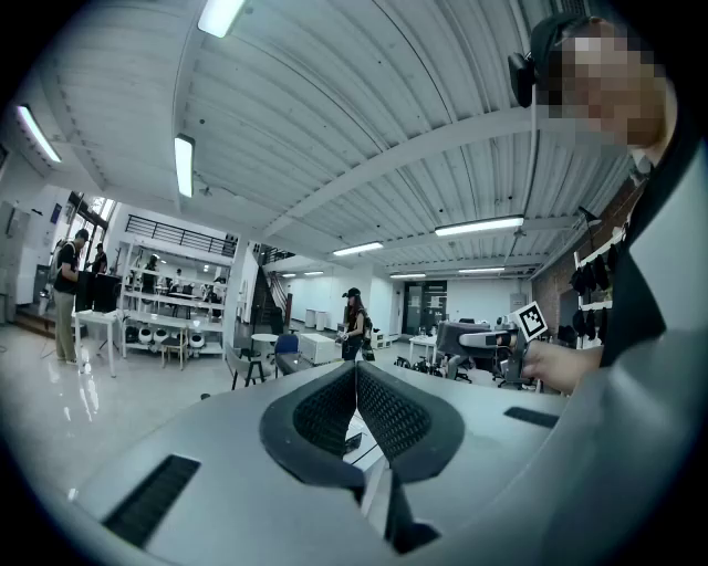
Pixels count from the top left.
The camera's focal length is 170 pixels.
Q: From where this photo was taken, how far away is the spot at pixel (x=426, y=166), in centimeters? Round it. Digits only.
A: 167
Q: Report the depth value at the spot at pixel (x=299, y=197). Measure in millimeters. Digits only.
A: 2509
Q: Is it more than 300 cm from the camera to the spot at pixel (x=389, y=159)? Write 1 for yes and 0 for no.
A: 0
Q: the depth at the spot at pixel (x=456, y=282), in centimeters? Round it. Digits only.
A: 542
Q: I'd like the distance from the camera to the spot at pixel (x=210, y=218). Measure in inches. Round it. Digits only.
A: 115
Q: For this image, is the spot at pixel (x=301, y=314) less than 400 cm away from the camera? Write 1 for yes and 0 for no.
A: 0
